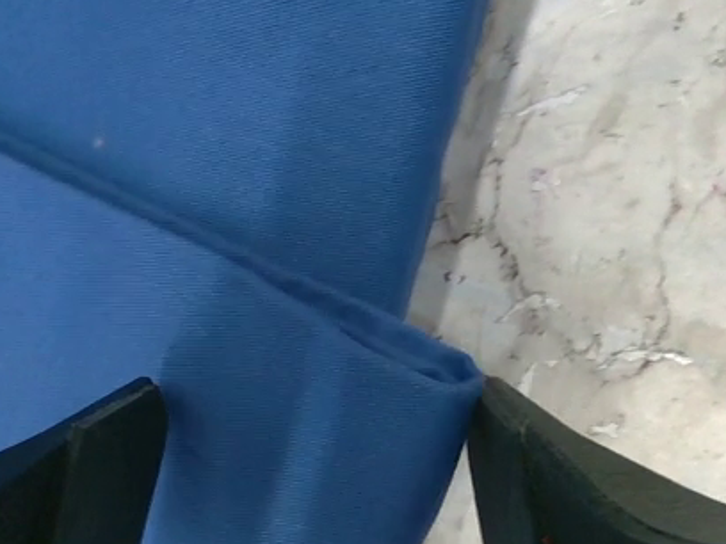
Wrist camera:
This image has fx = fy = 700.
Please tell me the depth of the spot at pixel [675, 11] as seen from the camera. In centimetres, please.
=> 18.5 cm
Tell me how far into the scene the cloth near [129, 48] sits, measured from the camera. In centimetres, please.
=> 15.1 cm
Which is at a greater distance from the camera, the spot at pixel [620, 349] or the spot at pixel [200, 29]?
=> the spot at pixel [620, 349]
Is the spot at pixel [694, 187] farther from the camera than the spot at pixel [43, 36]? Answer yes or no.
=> yes
